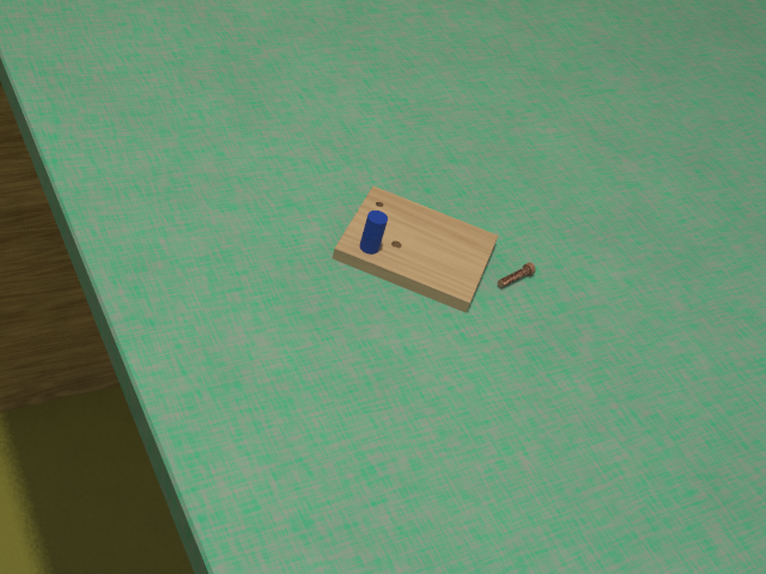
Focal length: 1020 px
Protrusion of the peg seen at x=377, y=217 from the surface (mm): 29 mm
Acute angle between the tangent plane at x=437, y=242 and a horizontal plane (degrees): 0 degrees
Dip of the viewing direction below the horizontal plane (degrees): 43 degrees
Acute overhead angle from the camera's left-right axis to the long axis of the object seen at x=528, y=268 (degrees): 41 degrees
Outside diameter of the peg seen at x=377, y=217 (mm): 15 mm
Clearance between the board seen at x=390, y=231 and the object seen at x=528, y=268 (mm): 12 mm
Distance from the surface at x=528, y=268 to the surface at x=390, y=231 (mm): 108 mm
